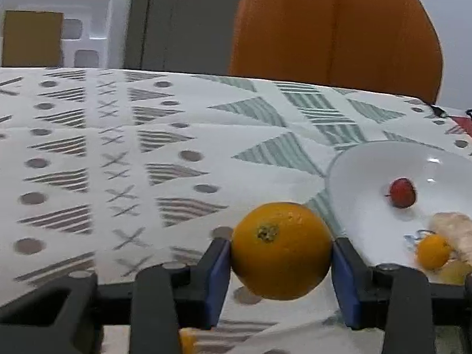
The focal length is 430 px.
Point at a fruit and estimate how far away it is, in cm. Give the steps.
Pixel: (280, 245)
Edges: (231, 251), (330, 251)
Apparent size = 330 - 231 = 99 px
Actual size ≈ 3.2 cm
Depth = focal length · actual size / apparent size = 430 · 3.2 / 99 = 13.9 cm
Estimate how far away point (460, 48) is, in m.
1.186
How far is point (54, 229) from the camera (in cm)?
23.2
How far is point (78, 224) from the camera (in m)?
0.242
